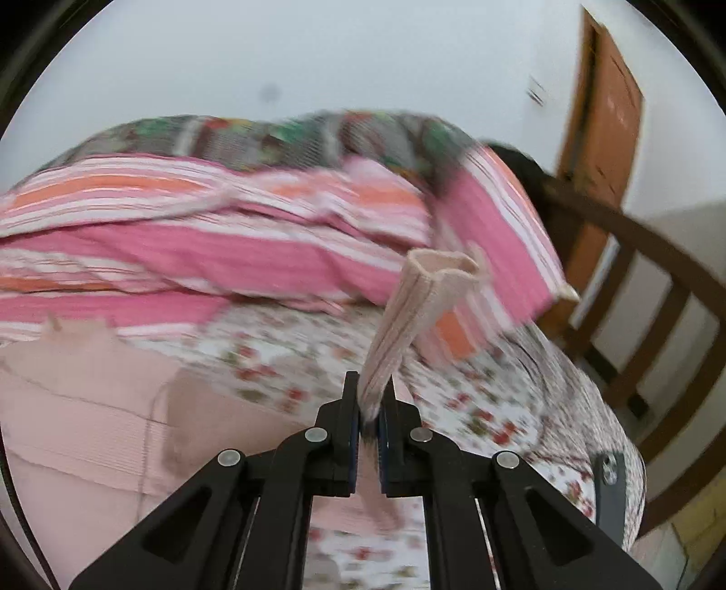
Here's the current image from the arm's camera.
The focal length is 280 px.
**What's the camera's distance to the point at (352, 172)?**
0.39 meters

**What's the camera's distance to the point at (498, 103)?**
0.67 meters

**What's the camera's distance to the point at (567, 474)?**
0.21 meters

